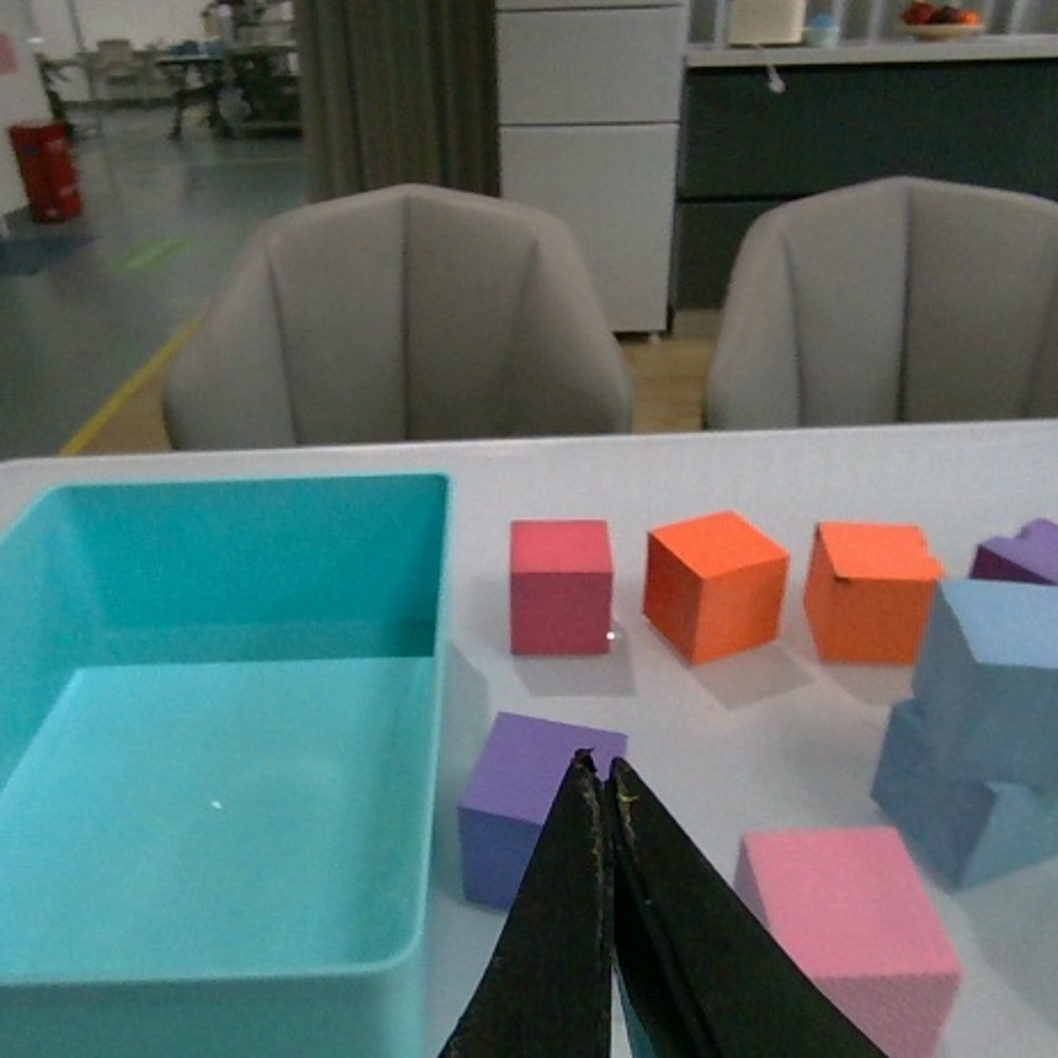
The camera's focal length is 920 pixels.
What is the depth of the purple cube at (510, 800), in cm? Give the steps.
Physical size ≈ 7.6 cm
Edge pixels: (460, 869), (568, 724)
Apparent size = √((568 - 460)² + (869 - 724)²) = 181 px
Distance = focal length × physical size / apparent size = 920 × 7.6 / 181 = 38.6 cm
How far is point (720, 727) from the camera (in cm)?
49.0
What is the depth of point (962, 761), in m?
0.365
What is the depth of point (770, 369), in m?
0.929
